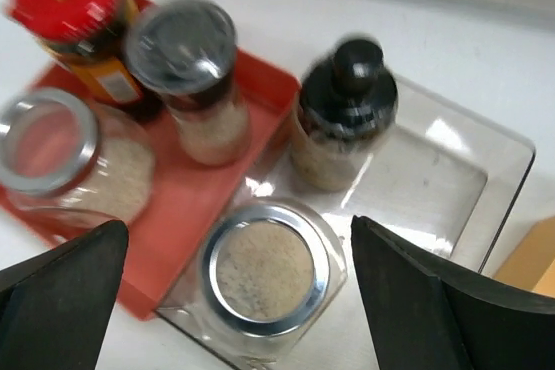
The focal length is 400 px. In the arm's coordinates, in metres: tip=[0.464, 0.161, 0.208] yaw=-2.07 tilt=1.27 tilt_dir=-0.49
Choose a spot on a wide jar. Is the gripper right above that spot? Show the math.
Wide jar: at (262, 268)
Spot straight below the gripper: (250, 261)
Error right in the picture ≈ 0.006 m
Error up in the picture ≈ -0.005 m
Picture right, in the arm's axes = (cos(yaw), sin(yaw)) = (cos(-2.07), sin(-2.07)) = (-0.479, -0.878)
Picture up, in the arm's axes = (-sin(yaw), cos(yaw)) = (0.878, -0.479)
Move = error right × picture right + error up × picture up = 0.006 × (-0.479, -0.878) + (-0.005) × (0.878, -0.479) = (-0.007, -0.003) m
Target = tip + move = (0.464, 0.161) + (-0.007, -0.003) = (0.457, 0.158) m
Distance to move = √((-0.007)² + (-0.003)²) = 0.008 m
Lined up (within 0.02 m)? 0.008 < 0.02, so yes
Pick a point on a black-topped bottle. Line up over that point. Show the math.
Black-topped bottle: at (342, 113)
Spot straight below the gripper: (250, 261)
Error right in the picture ≈ 0.053 m
Error up in the picture ≈ 0.076 m
Picture right, in the arm's axes = (cos(yaw), sin(yaw)) = (cos(-2.07), sin(-2.07)) = (-0.479, -0.878)
Picture up, in the arm's axes = (-sin(yaw), cos(yaw)) = (0.878, -0.479)
Move = error right × picture right + error up × picture up = 0.053 × (-0.479, -0.878) + 0.076 × (0.878, -0.479) = (0.041, -0.083) m
Target = tip + move = (0.464, 0.161) + (0.041, -0.083) = (0.505, 0.078) m
Distance to move = √(0.041² + (-0.083)²) = 0.093 m
Lined up before moving (within 0.02 m)? 0.093 ≥ 0.02, so no
